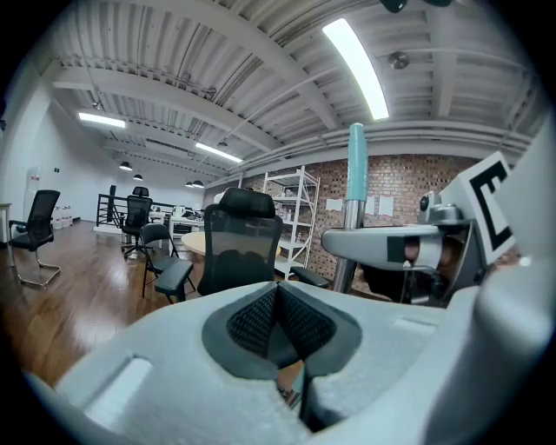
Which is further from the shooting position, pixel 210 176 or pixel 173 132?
pixel 210 176

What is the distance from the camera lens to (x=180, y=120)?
7.097 feet

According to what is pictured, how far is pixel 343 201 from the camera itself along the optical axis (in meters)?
2.150

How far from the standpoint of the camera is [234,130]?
2135mm

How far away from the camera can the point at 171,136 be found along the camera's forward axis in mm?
2650

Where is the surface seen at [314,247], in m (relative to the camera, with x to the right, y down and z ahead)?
(0.738, 0.520, 2.450)

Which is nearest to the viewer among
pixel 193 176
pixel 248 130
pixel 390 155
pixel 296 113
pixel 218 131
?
pixel 390 155

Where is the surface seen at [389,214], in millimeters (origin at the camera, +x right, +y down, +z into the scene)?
(1697, -94, 1612)

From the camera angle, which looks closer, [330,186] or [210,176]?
[330,186]

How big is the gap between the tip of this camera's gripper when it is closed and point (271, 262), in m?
0.725

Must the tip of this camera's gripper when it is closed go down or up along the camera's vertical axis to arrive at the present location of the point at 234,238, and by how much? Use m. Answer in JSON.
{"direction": "down", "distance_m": 0.055}

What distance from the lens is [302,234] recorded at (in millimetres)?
2609

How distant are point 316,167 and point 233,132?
1.837 metres

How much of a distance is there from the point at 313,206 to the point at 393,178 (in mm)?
1483

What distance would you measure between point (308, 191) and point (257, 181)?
1.986m

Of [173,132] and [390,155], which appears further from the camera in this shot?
[173,132]

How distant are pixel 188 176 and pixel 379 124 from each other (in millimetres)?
6110

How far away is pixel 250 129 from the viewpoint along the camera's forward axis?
7.849 ft

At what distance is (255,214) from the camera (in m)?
0.803

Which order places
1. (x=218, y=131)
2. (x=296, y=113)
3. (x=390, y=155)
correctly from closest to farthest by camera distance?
1. (x=390, y=155)
2. (x=296, y=113)
3. (x=218, y=131)

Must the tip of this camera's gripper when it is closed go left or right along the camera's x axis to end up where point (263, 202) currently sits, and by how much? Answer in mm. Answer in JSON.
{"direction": "left", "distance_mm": 90}

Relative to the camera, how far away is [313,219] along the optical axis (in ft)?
8.130

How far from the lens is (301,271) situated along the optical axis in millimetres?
610

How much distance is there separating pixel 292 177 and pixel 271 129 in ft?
4.295

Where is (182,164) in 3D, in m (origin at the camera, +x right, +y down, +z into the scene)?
(-3.649, -2.153, 4.176)

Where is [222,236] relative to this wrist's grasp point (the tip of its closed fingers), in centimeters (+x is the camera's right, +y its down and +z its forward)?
(-32.6, 4.3, 62.5)

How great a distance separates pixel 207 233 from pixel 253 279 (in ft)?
1.274
